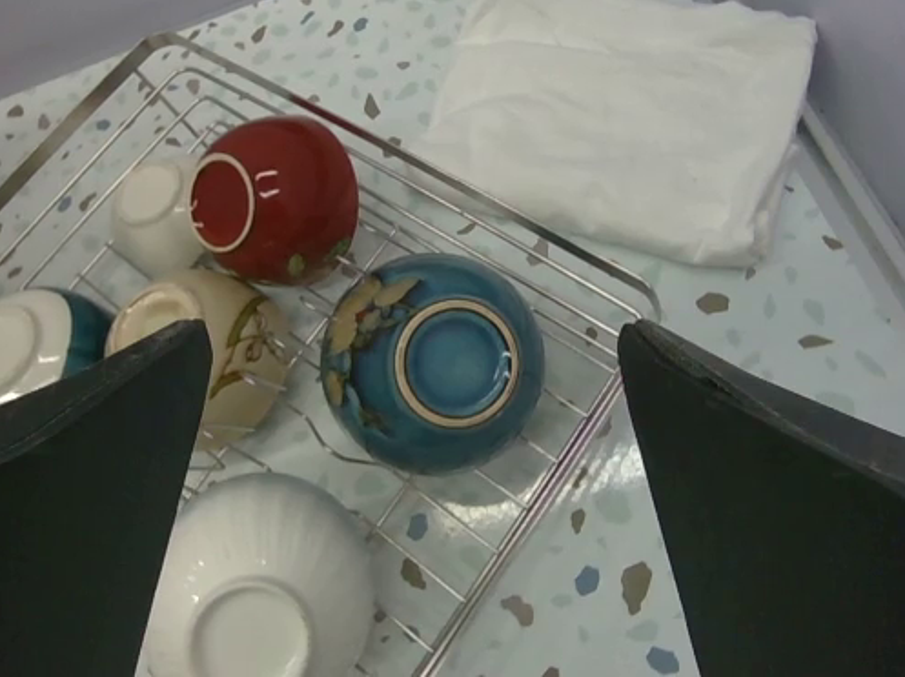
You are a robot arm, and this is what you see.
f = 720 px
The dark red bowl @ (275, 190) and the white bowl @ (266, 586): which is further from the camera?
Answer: From the camera's viewpoint, the farther of the dark red bowl @ (275, 190) and the white bowl @ (266, 586) is the dark red bowl.
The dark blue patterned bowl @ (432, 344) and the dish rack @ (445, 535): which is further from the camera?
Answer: From the camera's viewpoint, the farther of the dark blue patterned bowl @ (432, 344) and the dish rack @ (445, 535) is the dish rack.
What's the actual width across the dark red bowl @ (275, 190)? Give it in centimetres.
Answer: The breadth of the dark red bowl @ (275, 190) is about 10.1 cm.
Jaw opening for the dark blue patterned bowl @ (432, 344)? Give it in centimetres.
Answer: The dark blue patterned bowl @ (432, 344) is approximately 11.1 cm in width.
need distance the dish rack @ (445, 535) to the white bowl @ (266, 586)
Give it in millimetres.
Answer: From the dish rack @ (445, 535) to the white bowl @ (266, 586) it is 136 mm.
